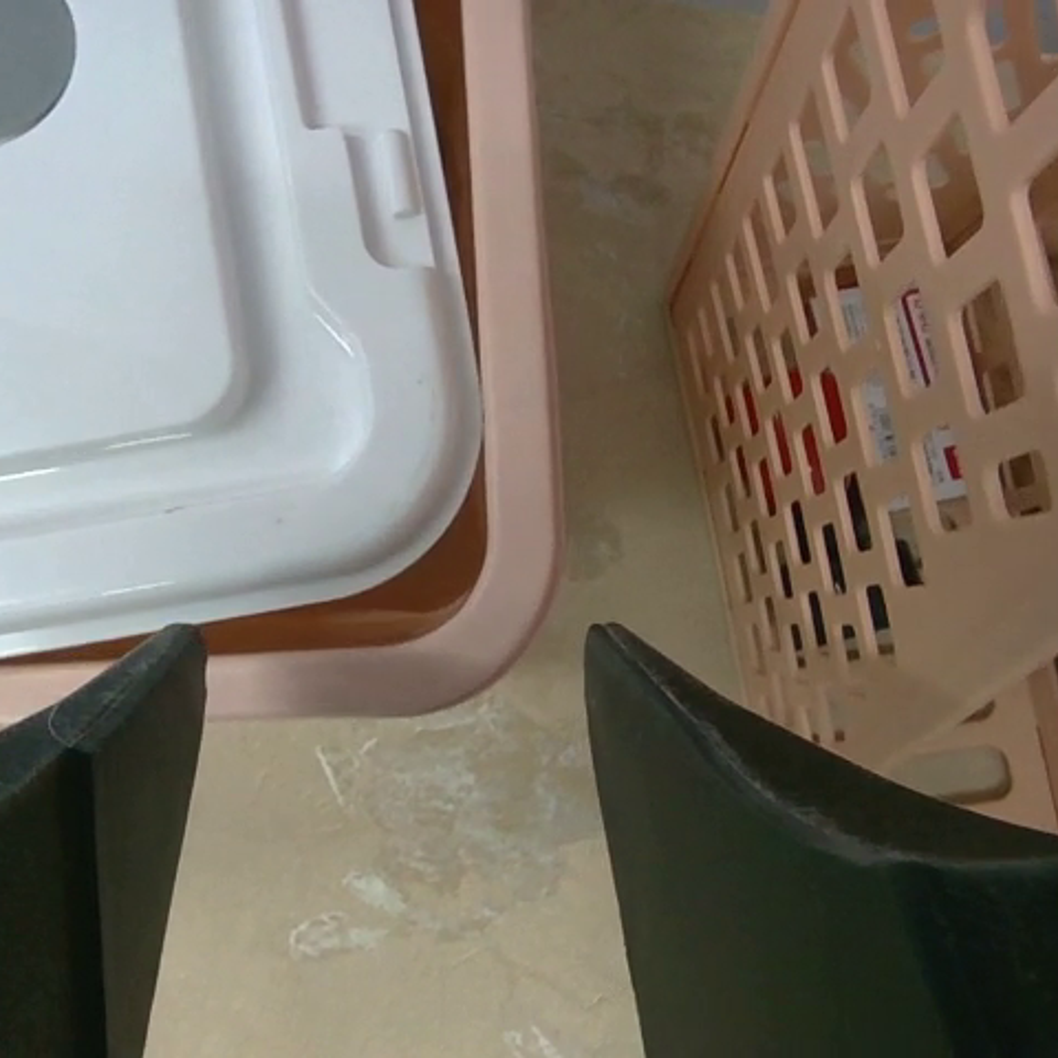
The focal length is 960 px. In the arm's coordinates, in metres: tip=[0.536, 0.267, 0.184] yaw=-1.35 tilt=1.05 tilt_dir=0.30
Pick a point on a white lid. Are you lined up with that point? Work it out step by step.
White lid: pixel (5, 395)
Spot straight below the gripper: (410, 647)
Error right in the image ≈ -0.071 m
Error up in the image ≈ 0.045 m
Image right, in the arm's axes = (cos(yaw), sin(yaw)) = (cos(-1.35), sin(-1.35)) = (0.219, -0.976)
Image up, in the arm's axes = (-sin(yaw), cos(yaw)) = (0.976, 0.219)
Move = error right * image right + error up * image up = -0.071 * (0.219, -0.976) + 0.045 * (0.976, 0.219) = (0.028, 0.079) m
Goal = tip + move = (0.536, 0.267) + (0.028, 0.079) = (0.564, 0.346) m
Length of the move = sqrt(0.028^2 + 0.079^2) = 0.084 m
Lined up (within 0.02 m)? 0.084 >= 0.02, so no
